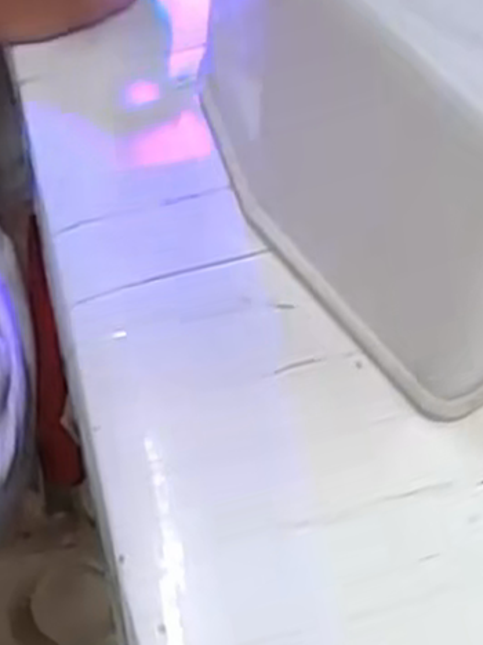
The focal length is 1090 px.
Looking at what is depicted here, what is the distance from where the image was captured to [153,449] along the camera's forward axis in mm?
472

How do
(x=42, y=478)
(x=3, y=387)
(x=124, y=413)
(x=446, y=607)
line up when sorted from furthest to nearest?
(x=42, y=478)
(x=3, y=387)
(x=124, y=413)
(x=446, y=607)

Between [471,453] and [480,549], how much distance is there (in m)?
0.045

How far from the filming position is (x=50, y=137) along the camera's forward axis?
1.887ft

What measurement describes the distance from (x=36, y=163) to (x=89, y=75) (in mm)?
66

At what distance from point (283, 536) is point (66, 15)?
315 millimetres

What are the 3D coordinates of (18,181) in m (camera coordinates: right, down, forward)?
(-0.205, -0.129, 1.030)

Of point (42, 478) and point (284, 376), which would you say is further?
point (42, 478)

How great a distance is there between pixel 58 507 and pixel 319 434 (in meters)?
0.837

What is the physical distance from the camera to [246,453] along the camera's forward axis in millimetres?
475

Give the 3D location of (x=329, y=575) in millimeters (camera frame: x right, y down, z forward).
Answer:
(36, 104, 441)

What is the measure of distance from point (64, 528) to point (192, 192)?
80.0 centimetres

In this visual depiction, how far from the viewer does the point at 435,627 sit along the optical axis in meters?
0.431

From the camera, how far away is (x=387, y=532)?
453 mm

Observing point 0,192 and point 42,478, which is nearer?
point 0,192

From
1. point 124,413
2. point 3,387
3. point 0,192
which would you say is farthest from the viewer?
point 0,192

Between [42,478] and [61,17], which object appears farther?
[42,478]

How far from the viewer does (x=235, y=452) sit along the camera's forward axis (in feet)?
1.558

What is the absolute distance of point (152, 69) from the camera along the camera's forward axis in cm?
60.1

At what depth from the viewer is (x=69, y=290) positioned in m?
0.525

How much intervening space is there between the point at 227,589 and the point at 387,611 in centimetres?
6.6

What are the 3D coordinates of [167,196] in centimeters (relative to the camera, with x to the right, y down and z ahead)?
(-3.7, -6.3, 55.8)

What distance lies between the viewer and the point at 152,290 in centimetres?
52.3
